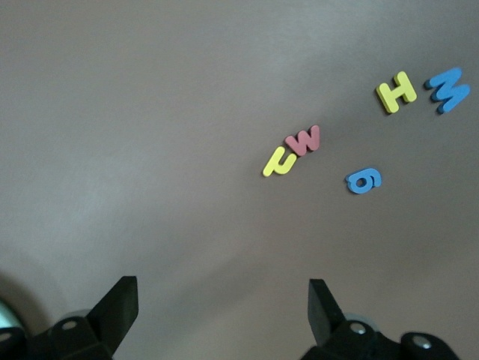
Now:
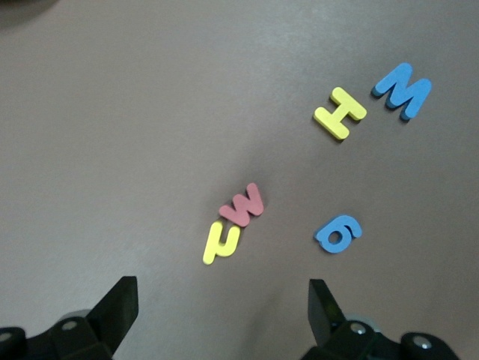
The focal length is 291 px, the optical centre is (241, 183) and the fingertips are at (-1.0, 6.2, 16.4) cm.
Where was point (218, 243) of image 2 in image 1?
[277, 162]
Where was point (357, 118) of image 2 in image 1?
[408, 100]
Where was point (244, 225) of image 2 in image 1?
[300, 155]
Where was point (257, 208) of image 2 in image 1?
[313, 145]
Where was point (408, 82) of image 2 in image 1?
[454, 83]
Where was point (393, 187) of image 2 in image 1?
[413, 159]
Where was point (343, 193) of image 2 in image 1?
[377, 153]
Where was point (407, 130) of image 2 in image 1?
[438, 120]
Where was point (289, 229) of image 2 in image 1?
[330, 167]
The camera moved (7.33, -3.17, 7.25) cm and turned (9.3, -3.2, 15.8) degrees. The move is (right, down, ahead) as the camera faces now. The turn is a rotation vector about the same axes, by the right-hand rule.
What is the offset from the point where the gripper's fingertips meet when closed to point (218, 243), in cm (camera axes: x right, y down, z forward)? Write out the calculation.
In image 1: (277, 162)
Lens distortion: small
Corrected for the turn = (277, 162) rotated by (-9.3, 3.2, -15.8) degrees = (293, 197)
Shift in x = 293 − 218 = 75 px
Pixels from centre = 293 − 241 = 52 px
Depth = (focal length × move right − pixels from centre × move ahead) ÷ shift = (291 × 7.33 − 52 × 7.25) ÷ 75 = (2133.03 − 377) ÷ 75 = 1756.03 ÷ 75 = 23.4 cm
Right of the camera = (x − centre x) × depth ÷ focal length = (218 − 241) × 23.4 ÷ 291 = -1.8 cm
Down from the camera = (y − centre y) × depth ÷ focal length = (243 − 183) × 23.4 ÷ 291 = 4.8 cm
Offset = (right, down, depth) − fingertips = (-1.8, 4.8, 23.4) − (-1.0, 6.2, 16.4) = (-0.8, -1.4, 7.0) cm
Between the fingers? no
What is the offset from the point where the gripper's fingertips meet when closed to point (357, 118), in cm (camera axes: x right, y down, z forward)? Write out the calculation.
In image 1: (408, 100)
Lens distortion: small
Corrected for the turn = (408, 100) rotated by (-9.3, 3.2, -15.8) degrees = (399, 104)
Shift in x = 399 − 357 = 42 px
Pixels from centre = 399 − 241 = 158 px
Depth = (focal length × move right − pixels from centre × move ahead) ÷ shift = (291 × 7.33 − 158 × 7.25) ÷ 42 = (2133.03 − 1145.5) ÷ 42 = 987.53 ÷ 42 = 23.5 cm
Right of the camera = (x − centre x) × depth ÷ focal length = (357 − 241) × 23.5 ÷ 291 = 9.4 cm
Down from the camera = (y − centre y) × depth ÷ focal length = (118 − 183) × 23.5 ÷ 291 = -5.2 cm
Offset = (right, down, depth) − fingertips = (9.4, -5.2, 23.5) − (-1.0, 6.2, 16.4) = (10.4, -11.4, 7.1) cm
Between the fingers? no
